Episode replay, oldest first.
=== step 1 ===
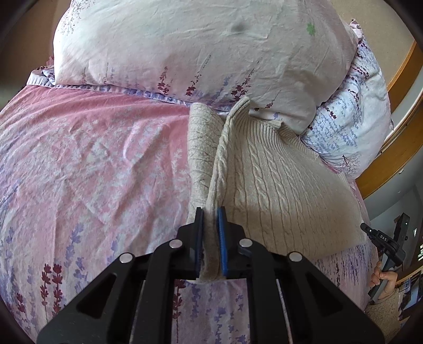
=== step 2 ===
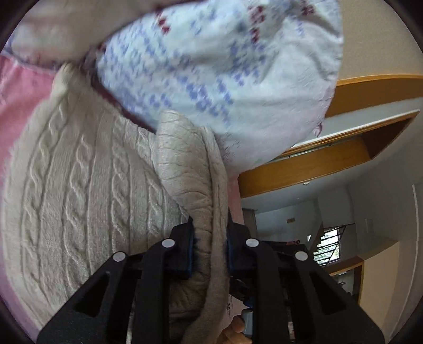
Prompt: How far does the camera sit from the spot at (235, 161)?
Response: 0.320 m.

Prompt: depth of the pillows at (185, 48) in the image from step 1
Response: 0.139 m.

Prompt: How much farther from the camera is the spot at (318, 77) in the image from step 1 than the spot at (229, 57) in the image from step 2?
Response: 0.050 m.

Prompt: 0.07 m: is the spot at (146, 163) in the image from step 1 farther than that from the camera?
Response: Yes.

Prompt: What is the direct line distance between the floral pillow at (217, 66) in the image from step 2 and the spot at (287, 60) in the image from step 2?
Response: 0.106 m.

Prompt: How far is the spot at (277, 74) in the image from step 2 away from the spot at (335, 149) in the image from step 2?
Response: 1.615 m.

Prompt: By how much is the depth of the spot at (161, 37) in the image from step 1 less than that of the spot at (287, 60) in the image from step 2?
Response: 0.041 m.

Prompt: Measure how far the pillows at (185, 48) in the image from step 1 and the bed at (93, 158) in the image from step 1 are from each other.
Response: 0.151 m.

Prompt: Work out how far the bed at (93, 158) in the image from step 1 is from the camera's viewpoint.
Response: 0.124 m.

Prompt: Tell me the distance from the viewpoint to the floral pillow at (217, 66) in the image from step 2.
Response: 0.151 m.

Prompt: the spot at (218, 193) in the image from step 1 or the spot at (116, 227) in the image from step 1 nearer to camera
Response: The spot at (116, 227) in the image from step 1.

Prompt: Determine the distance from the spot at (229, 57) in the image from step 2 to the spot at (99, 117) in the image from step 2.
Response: 0.148 m.

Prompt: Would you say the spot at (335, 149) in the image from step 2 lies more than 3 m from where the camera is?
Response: No.

